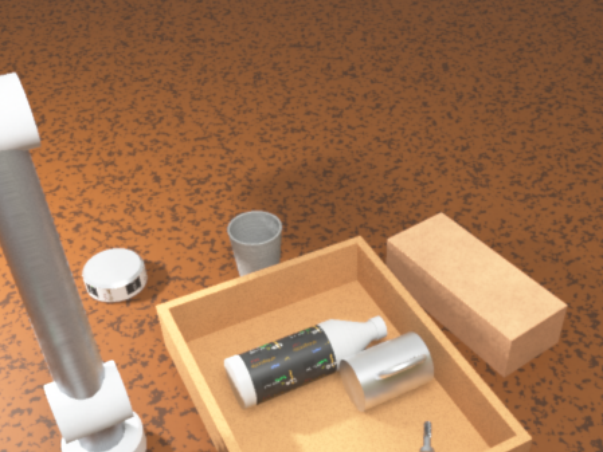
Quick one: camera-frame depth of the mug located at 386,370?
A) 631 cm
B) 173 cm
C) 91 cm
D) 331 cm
C)
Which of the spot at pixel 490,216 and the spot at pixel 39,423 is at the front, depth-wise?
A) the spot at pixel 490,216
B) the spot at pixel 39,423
B)
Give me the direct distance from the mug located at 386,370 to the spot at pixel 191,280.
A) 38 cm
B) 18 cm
A)
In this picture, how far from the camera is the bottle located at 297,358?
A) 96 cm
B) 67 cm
A)
